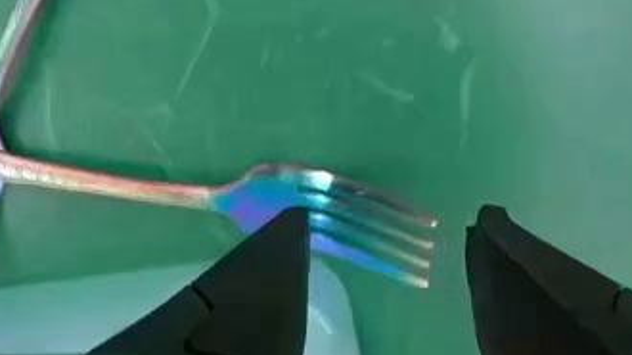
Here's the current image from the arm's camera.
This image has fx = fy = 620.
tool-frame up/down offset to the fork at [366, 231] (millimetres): down 42
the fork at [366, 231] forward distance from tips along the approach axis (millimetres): 75
